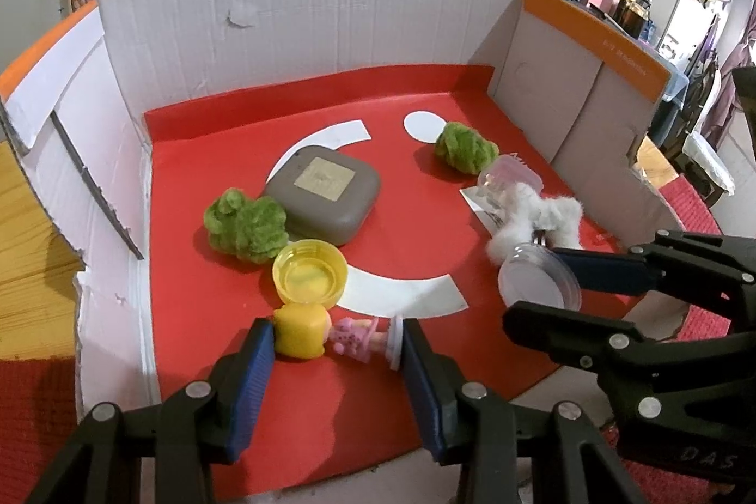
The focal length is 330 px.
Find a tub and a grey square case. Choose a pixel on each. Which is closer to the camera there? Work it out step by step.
Tub: pixel (536, 284), depth: about 12.6 cm
Grey square case: pixel (324, 191), depth: about 14.8 cm
Compare the depths: 12.6 < 14.8
Answer: tub
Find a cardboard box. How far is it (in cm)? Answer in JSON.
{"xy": [280, 11], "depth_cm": 15.2}
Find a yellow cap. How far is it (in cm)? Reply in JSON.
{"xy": [311, 274], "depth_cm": 13.6}
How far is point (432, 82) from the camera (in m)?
0.219
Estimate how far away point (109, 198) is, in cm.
11.7
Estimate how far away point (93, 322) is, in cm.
8.7
